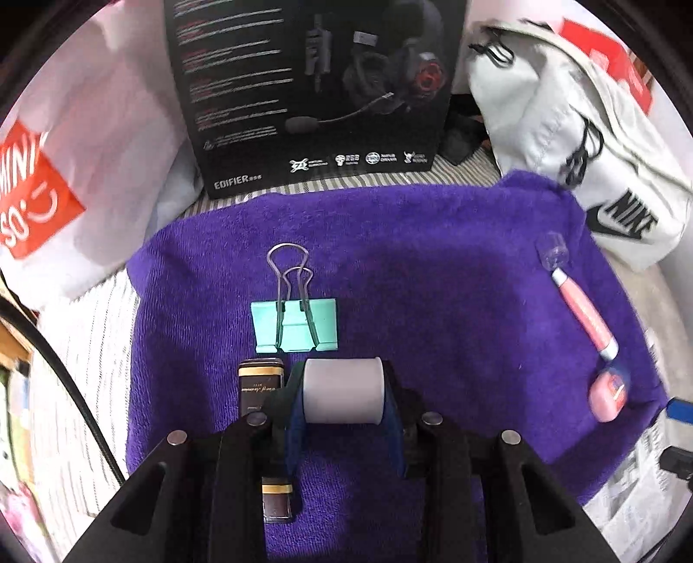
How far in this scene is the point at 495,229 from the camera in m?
0.173

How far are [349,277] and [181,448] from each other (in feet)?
0.403

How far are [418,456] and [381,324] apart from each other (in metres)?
0.080

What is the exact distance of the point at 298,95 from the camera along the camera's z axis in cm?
14.1

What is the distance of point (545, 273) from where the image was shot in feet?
0.538

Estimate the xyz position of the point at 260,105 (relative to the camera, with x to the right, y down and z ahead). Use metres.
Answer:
(-0.056, -0.134, 0.140)

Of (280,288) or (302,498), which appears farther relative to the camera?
(280,288)

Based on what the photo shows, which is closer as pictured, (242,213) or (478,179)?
(242,213)

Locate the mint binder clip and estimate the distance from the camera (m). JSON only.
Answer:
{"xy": [294, 325], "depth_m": 0.126}

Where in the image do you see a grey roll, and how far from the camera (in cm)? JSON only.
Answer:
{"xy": [341, 392], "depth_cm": 10.0}

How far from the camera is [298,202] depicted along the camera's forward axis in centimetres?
14.4

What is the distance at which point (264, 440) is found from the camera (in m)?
0.074

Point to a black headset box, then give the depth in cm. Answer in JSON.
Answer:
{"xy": [312, 95], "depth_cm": 14.4}

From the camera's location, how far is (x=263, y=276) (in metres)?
0.151

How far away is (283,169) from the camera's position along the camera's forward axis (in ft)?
0.633

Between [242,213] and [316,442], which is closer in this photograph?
[316,442]

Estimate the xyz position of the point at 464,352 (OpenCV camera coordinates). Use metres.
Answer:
(0.067, 0.028, 0.133)

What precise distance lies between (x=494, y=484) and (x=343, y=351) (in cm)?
9.5

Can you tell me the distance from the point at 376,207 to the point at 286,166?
9.2 centimetres

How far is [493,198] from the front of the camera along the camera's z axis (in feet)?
0.530
